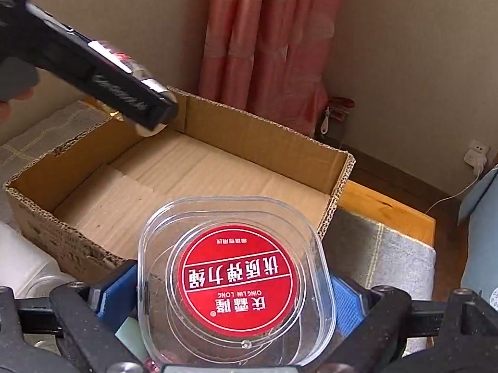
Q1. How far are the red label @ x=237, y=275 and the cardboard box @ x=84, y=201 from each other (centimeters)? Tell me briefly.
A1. Somewhere around 28.1 cm.

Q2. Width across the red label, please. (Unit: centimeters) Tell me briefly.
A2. About 4.1 cm across.

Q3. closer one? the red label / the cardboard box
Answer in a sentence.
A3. The nearer one is the red label.

